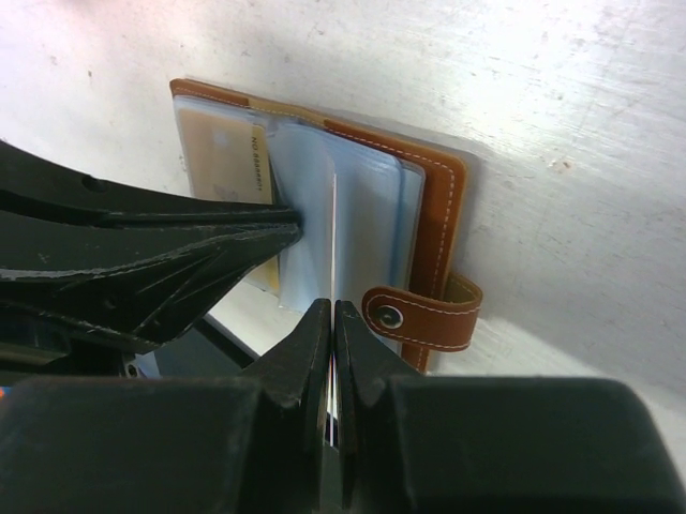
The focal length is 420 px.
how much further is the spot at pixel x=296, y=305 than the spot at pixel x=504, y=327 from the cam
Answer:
2.5 inches
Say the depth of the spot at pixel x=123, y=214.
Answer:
5.7 inches
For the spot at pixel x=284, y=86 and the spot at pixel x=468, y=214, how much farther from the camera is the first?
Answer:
1.1 inches
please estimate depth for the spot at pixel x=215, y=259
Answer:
6.8 inches
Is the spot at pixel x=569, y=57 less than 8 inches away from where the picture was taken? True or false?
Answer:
true
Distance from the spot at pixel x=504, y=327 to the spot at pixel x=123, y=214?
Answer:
5.5 inches
